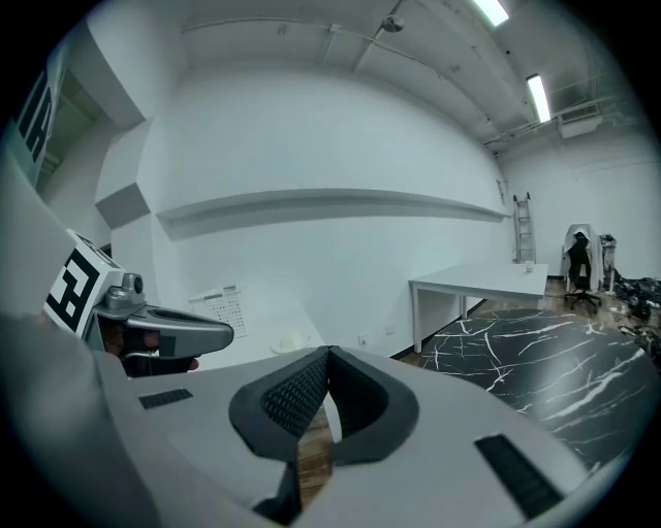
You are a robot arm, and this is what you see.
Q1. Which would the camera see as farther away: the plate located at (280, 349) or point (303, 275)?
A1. Looks like point (303, 275).

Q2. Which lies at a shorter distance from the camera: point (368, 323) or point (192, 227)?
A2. Closer: point (192, 227)

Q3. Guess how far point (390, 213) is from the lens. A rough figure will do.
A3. 125 centimetres, roughly.

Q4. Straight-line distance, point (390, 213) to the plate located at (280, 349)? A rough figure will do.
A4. 127 centimetres

